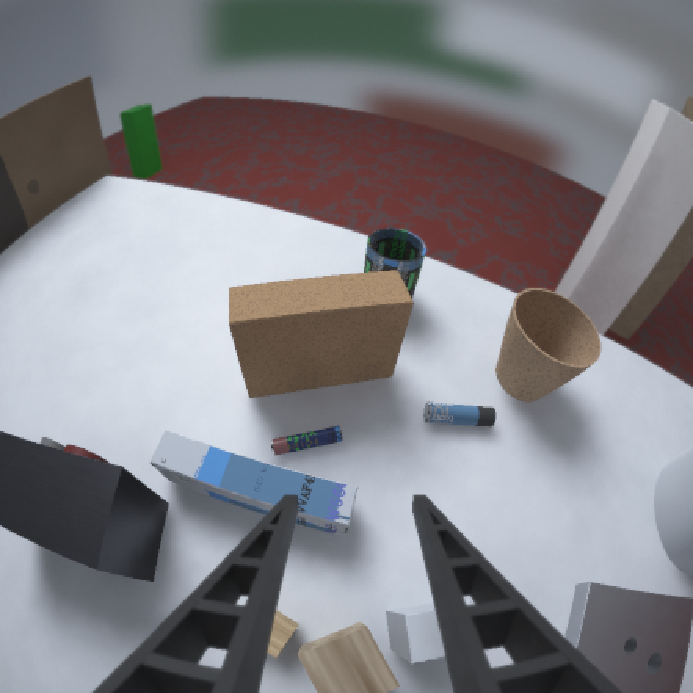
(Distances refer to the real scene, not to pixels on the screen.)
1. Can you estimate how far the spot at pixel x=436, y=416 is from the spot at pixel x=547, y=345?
12.2 centimetres
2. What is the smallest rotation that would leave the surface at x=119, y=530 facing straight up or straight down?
90 degrees
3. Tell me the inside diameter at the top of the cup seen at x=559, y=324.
7.1 centimetres
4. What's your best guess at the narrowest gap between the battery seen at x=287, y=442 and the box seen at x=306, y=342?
3.4 centimetres
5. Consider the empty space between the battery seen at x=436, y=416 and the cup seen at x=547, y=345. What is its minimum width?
2.6 centimetres
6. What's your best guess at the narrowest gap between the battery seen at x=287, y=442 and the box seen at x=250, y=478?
1.6 centimetres
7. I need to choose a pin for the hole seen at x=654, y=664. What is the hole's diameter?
1.7 centimetres
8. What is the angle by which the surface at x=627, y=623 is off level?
0 degrees
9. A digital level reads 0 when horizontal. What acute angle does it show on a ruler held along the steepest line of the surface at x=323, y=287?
0 degrees
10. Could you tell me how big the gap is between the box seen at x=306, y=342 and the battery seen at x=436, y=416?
3.3 centimetres
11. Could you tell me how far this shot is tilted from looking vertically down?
39 degrees
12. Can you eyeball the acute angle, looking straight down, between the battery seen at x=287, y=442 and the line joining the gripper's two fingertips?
16 degrees
